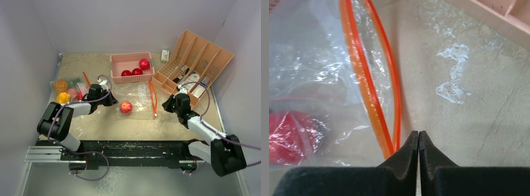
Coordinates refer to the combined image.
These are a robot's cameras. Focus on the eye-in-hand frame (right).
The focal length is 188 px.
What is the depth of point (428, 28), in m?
0.200
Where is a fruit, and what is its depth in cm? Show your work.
Pixel: (288, 136)
Edge pixels: (293, 110), (293, 164)
Span in the image = 164 - 110 = 54 px
Physical span ~ 7.9 cm
Distance = focal length * physical span / span in the image = 188 * 7.9 / 54 = 27.5 cm
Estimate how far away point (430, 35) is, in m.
0.199
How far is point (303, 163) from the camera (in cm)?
26.9
